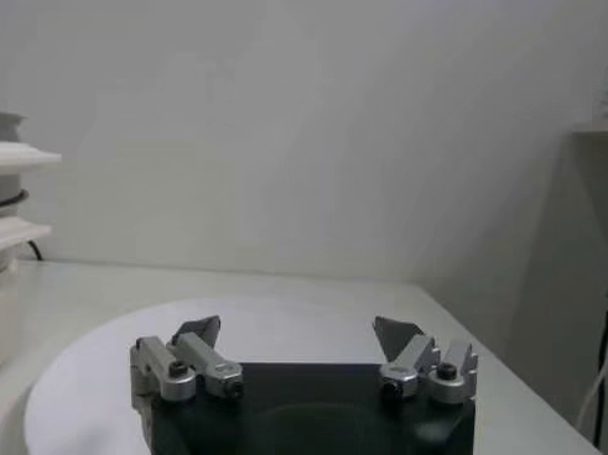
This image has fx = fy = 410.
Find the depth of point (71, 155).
about 60.2 centimetres
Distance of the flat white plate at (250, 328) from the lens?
about 44.0 centimetres
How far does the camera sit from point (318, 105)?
about 61.8 centimetres
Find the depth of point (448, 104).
about 63.4 centimetres
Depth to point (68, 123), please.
about 59.3 centimetres
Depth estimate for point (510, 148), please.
about 65.8 centimetres
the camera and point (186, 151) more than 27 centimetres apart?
yes
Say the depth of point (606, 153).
about 67.4 centimetres
